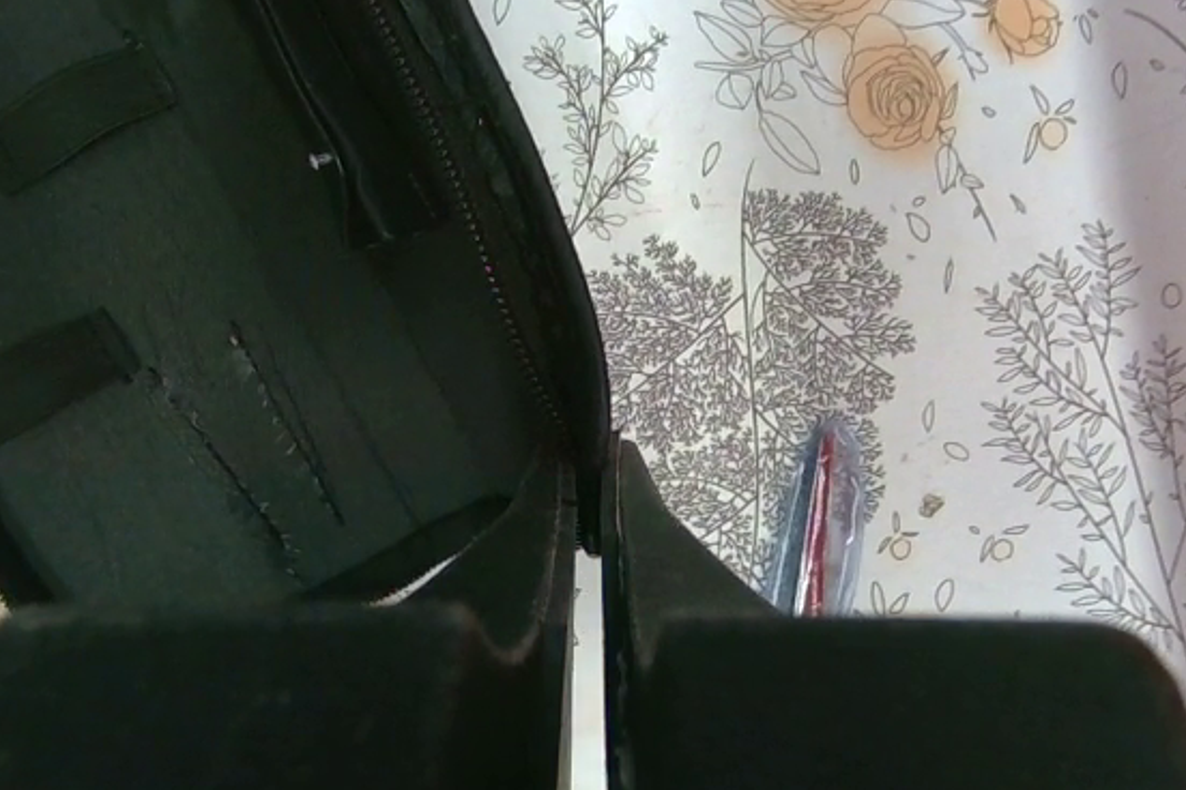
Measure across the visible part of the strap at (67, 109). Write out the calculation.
Actual size ≈ 1.6 cm
Opposite edges: (50, 78), (88, 145)
Size in pixels = √((88 − 50)² + (145 − 78)²) = 77 px
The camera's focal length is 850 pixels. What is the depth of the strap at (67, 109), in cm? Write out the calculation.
Distance from the camera = focal length × actual size / size in pixels = 850 × 1.6 / 77 = 17.7 cm
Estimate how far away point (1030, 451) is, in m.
0.223
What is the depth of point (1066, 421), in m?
0.224
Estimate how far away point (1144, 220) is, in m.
0.223
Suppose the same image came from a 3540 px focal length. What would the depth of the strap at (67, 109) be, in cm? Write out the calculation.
Distance from the camera = focal length × actual size / size in pixels = 3540 × 1.6 / 77 = 73.6 cm
